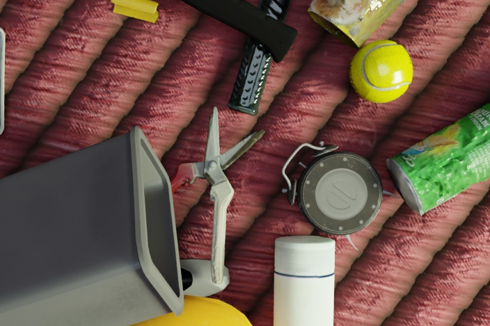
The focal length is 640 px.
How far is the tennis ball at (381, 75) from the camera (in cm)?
67.6
